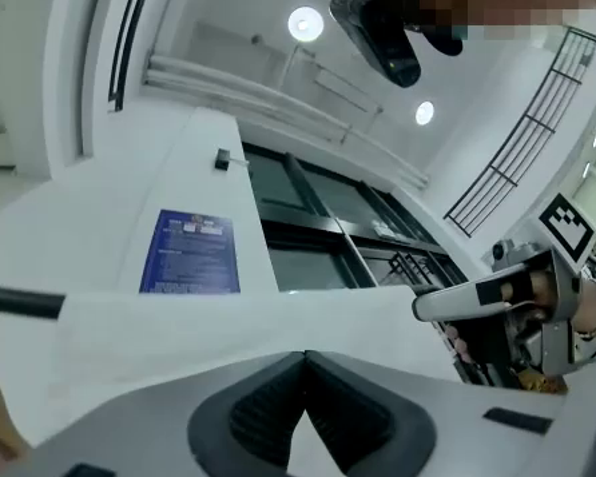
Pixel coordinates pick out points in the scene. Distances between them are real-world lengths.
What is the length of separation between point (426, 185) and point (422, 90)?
7.138ft

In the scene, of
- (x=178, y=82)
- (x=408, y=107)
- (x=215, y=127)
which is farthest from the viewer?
(x=408, y=107)

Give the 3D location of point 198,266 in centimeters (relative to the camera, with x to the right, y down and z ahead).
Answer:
(-32.8, 9.0, 62.6)

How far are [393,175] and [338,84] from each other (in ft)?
7.44

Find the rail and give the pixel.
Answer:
[12, 303]

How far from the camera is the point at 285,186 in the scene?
8.368 feet

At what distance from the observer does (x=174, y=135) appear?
137.1 centimetres

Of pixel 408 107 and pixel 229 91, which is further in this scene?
pixel 408 107

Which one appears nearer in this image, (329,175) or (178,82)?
(178,82)

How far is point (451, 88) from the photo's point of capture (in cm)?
324.4

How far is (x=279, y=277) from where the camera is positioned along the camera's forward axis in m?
1.34

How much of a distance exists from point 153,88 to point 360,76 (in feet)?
10.98

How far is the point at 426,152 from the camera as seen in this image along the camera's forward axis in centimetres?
432.2

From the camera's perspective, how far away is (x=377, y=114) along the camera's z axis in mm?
3593

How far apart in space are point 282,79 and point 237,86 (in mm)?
871

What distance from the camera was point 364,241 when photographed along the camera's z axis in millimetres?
1980

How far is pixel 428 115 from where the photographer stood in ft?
11.70

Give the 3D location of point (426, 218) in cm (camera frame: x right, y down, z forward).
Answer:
(234.1, -39.2, 331.0)
